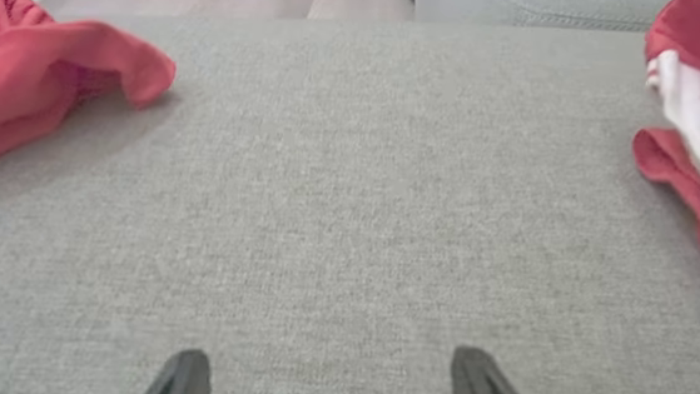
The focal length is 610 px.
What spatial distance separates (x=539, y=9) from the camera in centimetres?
60.0

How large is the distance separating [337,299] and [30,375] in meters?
0.082

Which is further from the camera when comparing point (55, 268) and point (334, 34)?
point (334, 34)

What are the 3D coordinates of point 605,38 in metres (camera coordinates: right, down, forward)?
(0.144, -0.087, 0.371)

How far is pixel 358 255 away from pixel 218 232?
0.045m

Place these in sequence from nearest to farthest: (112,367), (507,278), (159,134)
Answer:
1. (112,367)
2. (507,278)
3. (159,134)

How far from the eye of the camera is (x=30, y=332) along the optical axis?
6.20 inches

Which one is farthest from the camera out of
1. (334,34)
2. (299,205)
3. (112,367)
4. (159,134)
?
(334,34)

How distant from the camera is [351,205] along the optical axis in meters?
0.205

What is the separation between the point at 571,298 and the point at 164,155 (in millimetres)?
149

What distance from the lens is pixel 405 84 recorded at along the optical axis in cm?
29.0

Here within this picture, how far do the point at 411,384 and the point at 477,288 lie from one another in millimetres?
40

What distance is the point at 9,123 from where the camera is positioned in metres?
0.230

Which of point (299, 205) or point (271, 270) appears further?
point (299, 205)

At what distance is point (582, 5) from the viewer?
59.0 centimetres

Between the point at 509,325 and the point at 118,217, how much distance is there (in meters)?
0.126

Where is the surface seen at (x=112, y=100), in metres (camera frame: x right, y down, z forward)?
(-0.102, -0.041, 0.272)

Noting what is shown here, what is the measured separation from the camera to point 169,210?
0.661 feet

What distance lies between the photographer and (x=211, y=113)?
0.263 meters

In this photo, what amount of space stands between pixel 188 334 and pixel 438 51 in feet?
0.740

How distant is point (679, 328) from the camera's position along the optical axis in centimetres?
16.2

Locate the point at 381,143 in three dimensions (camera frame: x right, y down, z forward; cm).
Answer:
(1.2, -1.9, 24.0)

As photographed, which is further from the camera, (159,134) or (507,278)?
(159,134)
